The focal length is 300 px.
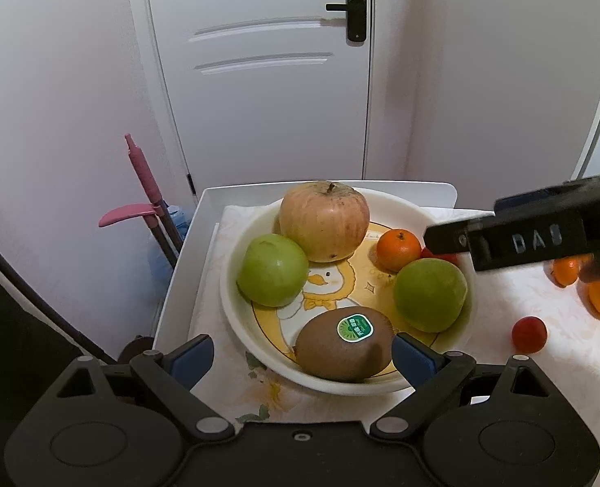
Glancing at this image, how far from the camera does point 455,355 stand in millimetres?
93

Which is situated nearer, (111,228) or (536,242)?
(536,242)

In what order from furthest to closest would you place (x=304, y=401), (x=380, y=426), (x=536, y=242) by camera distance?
(x=304, y=401) → (x=536, y=242) → (x=380, y=426)

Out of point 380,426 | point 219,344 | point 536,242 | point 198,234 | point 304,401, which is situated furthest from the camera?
point 198,234

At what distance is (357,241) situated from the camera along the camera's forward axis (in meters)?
0.237

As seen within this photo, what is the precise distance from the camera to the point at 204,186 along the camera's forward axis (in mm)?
1315

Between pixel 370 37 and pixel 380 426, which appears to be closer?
pixel 380 426

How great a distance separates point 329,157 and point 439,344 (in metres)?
1.136

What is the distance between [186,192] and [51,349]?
104.2 cm

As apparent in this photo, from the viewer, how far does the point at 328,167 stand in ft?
4.176

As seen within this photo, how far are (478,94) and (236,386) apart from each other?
0.814 metres

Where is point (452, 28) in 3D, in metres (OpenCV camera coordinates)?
(0.437, -0.641, 0.640)

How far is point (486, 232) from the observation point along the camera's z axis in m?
0.115

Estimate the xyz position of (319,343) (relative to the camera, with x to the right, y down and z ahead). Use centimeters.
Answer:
(1.2, 6.0, 17.5)

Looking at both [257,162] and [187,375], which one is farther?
[257,162]

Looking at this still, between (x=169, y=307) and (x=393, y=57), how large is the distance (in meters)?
1.104

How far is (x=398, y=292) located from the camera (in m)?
0.194

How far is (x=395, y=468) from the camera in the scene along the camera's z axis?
0.143 ft

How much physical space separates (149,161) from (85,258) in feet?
1.677

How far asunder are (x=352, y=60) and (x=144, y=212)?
0.900 meters

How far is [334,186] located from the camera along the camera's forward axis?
24.2 cm

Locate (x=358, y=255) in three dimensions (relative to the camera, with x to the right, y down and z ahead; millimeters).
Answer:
(53, 10, 271)

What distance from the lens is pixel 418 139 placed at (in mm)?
1081
